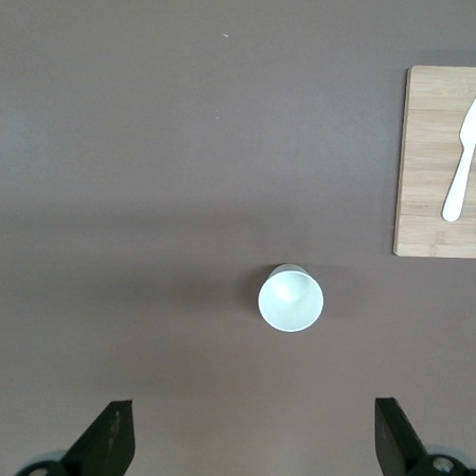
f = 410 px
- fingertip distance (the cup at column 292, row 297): 40 centimeters
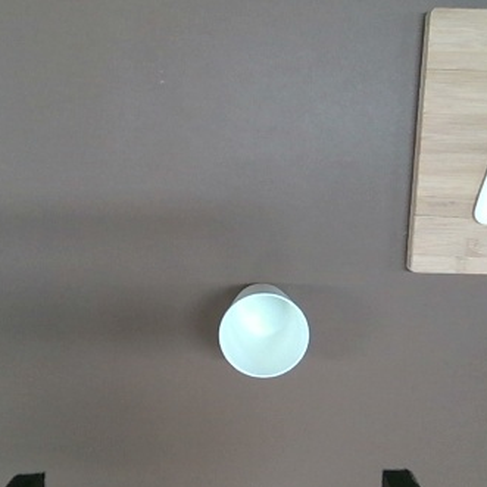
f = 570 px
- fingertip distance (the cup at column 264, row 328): 40 centimeters
